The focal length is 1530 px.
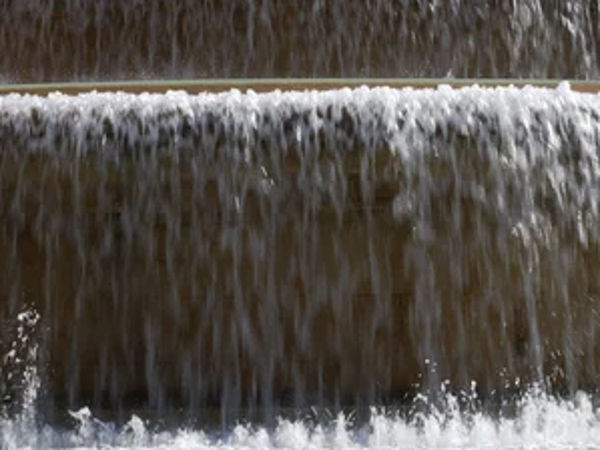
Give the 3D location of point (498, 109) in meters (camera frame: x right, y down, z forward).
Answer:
(0.87, -0.50, 6.68)

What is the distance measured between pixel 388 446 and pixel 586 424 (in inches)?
34.8

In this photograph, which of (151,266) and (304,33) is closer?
(151,266)

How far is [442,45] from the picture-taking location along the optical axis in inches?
405

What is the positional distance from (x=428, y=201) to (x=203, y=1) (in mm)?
4082

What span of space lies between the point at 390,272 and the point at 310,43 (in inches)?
153

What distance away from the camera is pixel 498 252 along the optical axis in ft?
21.8

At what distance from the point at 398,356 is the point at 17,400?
1640mm

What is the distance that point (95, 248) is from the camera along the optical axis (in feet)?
21.7

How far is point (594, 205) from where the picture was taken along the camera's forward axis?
265 inches

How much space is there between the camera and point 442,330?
661 centimetres

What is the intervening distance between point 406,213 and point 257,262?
67 cm

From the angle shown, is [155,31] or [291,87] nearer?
[291,87]

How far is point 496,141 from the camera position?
6639 millimetres

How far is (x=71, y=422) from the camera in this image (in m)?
6.38

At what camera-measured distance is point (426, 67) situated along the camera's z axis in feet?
33.5

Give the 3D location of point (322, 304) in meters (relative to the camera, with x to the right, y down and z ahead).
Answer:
(0.09, 0.34, 6.62)

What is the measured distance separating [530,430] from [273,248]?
132 centimetres

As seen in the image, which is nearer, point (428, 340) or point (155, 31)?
point (428, 340)

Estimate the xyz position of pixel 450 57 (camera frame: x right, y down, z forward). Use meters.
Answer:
(1.01, -1.13, 10.29)

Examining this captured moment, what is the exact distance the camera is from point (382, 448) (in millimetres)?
5979
